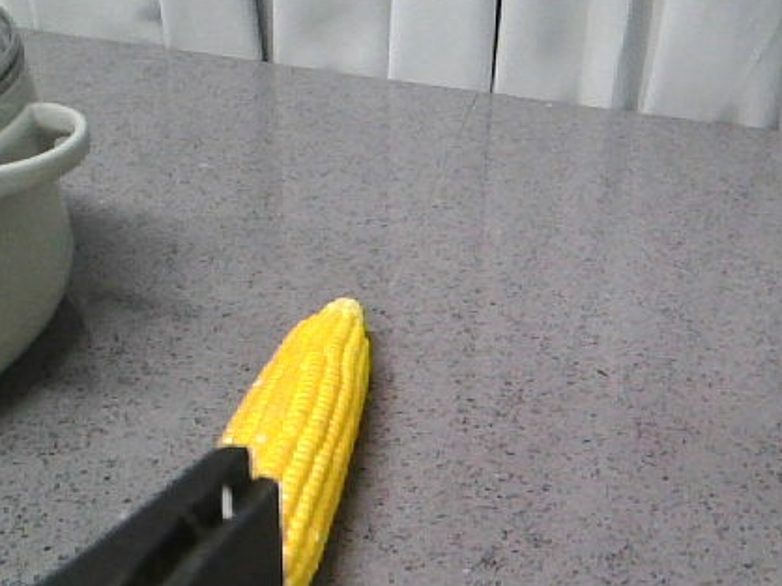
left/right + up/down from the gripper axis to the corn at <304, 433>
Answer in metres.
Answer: left by 0.086 m; down by 0.118 m
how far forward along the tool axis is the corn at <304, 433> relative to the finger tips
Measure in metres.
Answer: about 0.209 m
